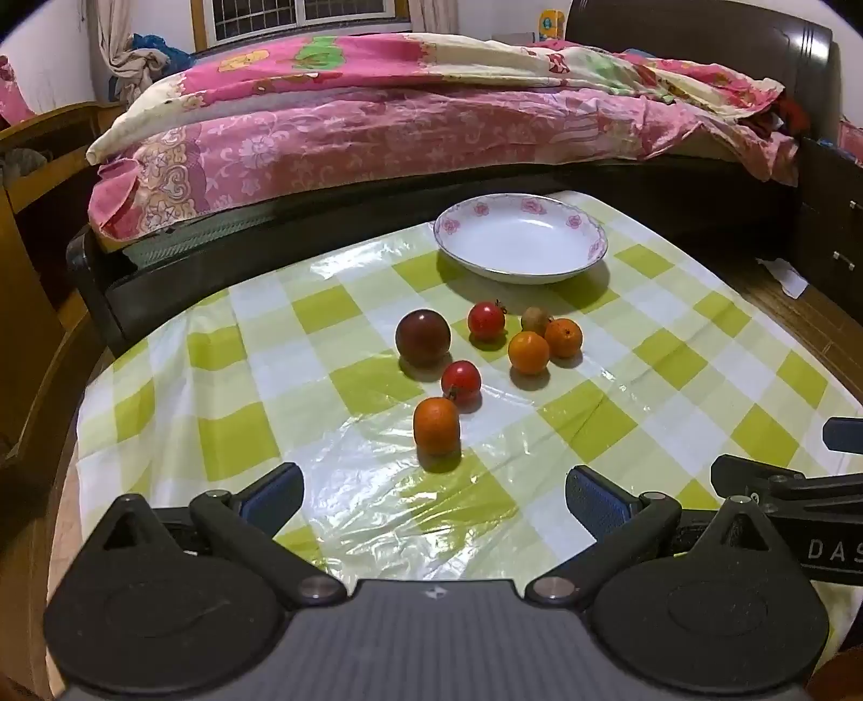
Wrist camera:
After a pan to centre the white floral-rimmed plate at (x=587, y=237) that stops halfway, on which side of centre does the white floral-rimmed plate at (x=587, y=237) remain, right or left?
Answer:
Right.
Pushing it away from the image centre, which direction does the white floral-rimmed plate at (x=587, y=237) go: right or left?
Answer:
Right.
